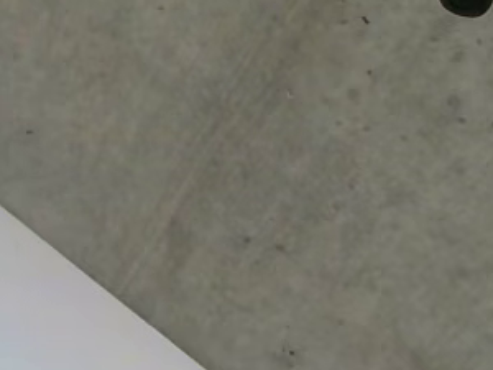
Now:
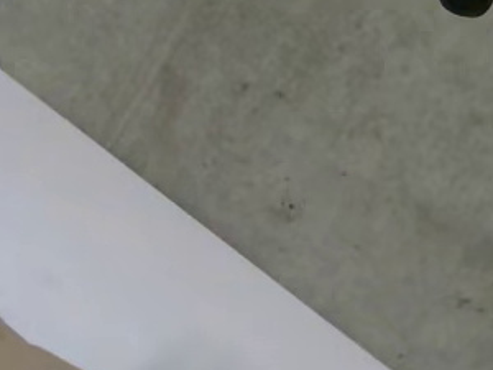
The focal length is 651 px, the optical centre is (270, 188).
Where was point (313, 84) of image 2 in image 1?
[310, 238]
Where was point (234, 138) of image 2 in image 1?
[237, 288]
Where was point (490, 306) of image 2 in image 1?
out of view
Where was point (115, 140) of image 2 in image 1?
[124, 287]
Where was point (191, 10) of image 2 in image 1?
[197, 170]
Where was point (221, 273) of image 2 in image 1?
out of view
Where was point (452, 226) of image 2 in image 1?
out of view
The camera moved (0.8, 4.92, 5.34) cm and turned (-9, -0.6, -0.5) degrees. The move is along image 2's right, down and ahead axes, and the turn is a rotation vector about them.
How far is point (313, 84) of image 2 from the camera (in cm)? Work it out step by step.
Same point in image 1: (310, 238)
Lens distortion: small
Without the rotation = (310, 238) rotated by (9, 0.6, 0.5) degrees = (317, 136)
Shift in y = 136 - 84 = 52 px
Pixels from centre = 136 - 188 = -52 px
Depth = (focal length * move down - pixels from centre * move ahead) / shift = (651 * 4.92 - (-52) * 5.34) / 52 = (3202.92 - (-277.68)) / 52 = 3480.6 / 52 = 66.9 cm
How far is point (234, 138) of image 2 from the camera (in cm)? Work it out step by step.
Same point in image 1: (237, 288)
Lens distortion: small
Without the rotation = (237, 288) rotated by (9, 0.6, 0.5) degrees = (244, 185)
Shift in y = 185 - 138 = 47 px
Pixels from centre = 185 - 188 = -3 px
Depth = (focal length * move down - pixels from centre * move ahead) / shift = (651 * 4.92 - (-3) * 5.34) / 47 = (3202.92 - (-16.02)) / 47 = 3218.94 / 47 = 68.5 cm
